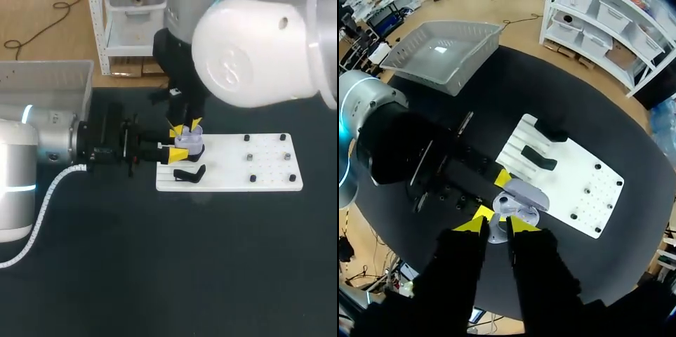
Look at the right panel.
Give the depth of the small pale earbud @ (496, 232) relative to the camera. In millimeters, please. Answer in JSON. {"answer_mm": 102}
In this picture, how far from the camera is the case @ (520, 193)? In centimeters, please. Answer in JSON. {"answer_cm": 13.4}
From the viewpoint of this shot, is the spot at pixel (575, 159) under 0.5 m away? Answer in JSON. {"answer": true}
